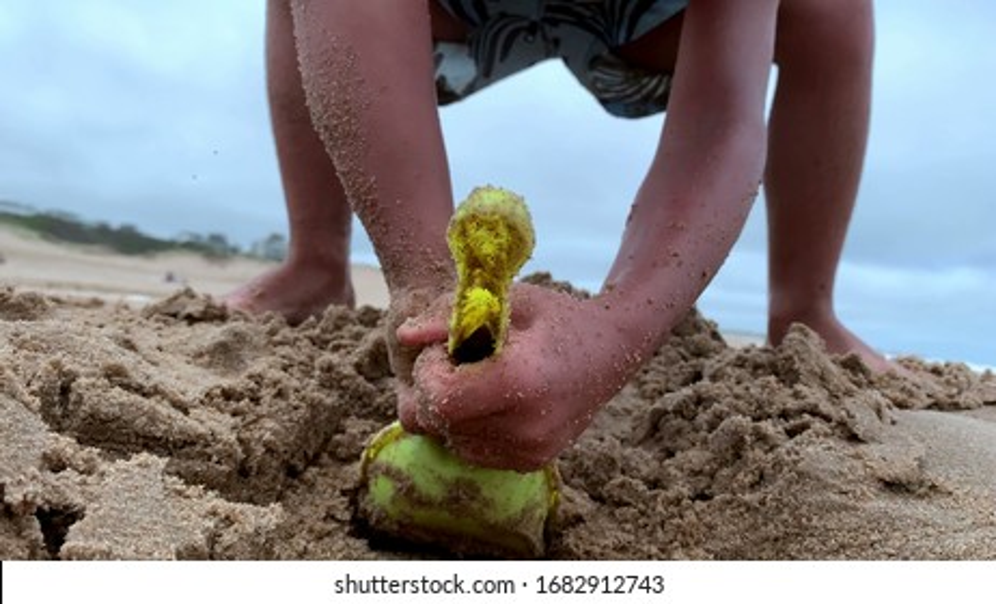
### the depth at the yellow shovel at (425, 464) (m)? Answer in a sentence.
From where the picture was taken, the yellow shovel at (425, 464) is about 0.803 m away.

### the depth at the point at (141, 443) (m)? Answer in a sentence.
From where the picture was taken, the point at (141, 443) is about 0.809 m away.

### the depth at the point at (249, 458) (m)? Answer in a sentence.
From where the picture was taken, the point at (249, 458) is about 0.841 m away.

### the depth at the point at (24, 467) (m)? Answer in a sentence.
From where the picture was taken, the point at (24, 467) is about 0.737 m away.

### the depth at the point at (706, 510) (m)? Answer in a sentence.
From where the picture was taken, the point at (706, 510) is about 0.866 m away.

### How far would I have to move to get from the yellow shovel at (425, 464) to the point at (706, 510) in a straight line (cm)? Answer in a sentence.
A straight line from the yellow shovel at (425, 464) to the point at (706, 510) would be 14.8 cm long.

